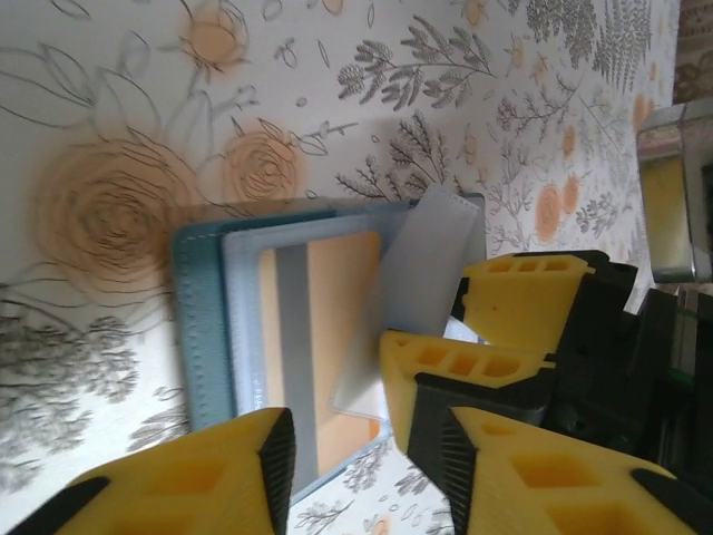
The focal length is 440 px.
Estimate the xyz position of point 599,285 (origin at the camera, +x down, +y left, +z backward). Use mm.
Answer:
(7, -89, -159)

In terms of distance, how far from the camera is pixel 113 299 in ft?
0.357

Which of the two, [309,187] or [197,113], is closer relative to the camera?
[197,113]

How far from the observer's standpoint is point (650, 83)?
427 mm

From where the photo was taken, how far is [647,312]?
0.135 meters

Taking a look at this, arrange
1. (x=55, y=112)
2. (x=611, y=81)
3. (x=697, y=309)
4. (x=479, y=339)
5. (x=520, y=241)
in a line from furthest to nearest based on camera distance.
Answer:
1. (x=611, y=81)
2. (x=520, y=241)
3. (x=479, y=339)
4. (x=697, y=309)
5. (x=55, y=112)

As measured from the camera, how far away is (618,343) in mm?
163

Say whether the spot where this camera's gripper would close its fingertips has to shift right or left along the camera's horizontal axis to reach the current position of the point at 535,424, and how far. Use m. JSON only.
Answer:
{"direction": "right", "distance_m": 0.043}

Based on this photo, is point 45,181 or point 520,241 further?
point 520,241

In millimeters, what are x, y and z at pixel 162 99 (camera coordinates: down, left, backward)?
(-43, 51, -111)

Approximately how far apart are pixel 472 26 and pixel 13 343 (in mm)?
214

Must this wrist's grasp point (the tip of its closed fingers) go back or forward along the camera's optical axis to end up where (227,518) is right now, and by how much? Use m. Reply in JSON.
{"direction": "back", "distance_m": 0.038}

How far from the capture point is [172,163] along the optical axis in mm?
115

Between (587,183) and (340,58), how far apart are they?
26.5 cm

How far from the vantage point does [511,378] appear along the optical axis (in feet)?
0.393

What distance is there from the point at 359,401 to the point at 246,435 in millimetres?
92

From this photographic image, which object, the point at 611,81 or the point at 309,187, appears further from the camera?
the point at 611,81

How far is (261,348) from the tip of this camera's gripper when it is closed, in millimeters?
49

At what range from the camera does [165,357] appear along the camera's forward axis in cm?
12.0

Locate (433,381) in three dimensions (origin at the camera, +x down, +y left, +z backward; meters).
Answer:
(0.034, -0.022, -0.129)

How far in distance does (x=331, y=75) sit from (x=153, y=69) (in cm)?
6.0

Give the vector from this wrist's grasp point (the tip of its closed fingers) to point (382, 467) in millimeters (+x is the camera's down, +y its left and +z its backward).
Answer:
(56, -8, -103)

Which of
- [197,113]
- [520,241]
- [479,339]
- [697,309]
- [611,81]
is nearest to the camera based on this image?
[197,113]

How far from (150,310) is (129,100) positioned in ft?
0.175

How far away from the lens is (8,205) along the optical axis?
9.2 cm

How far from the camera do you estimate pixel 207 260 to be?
0.382ft

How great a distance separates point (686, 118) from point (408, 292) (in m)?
0.101
